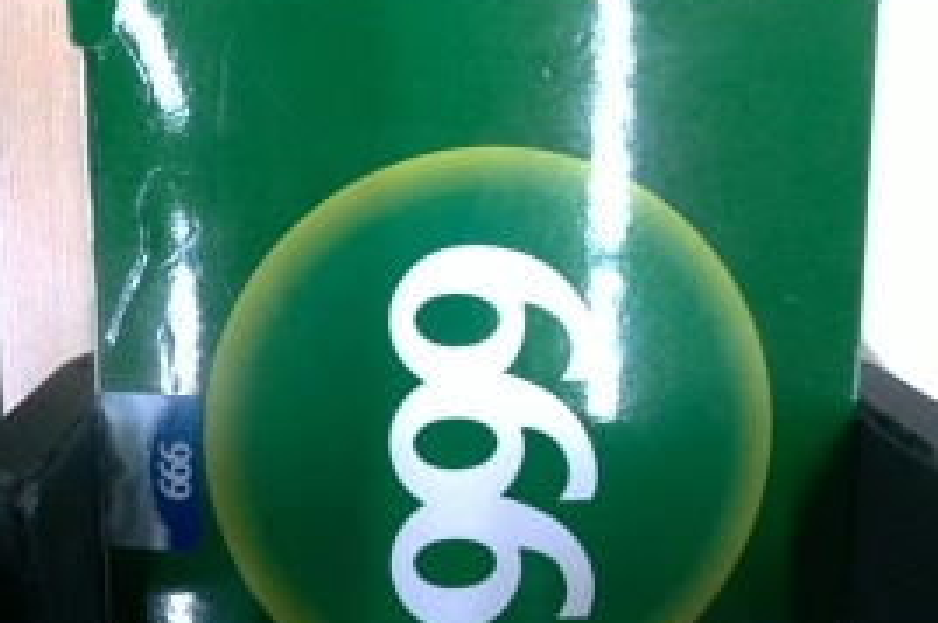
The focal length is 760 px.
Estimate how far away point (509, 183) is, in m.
0.072
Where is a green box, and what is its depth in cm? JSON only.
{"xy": [484, 194], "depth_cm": 7.2}
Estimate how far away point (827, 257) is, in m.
0.074
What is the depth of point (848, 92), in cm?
7.2
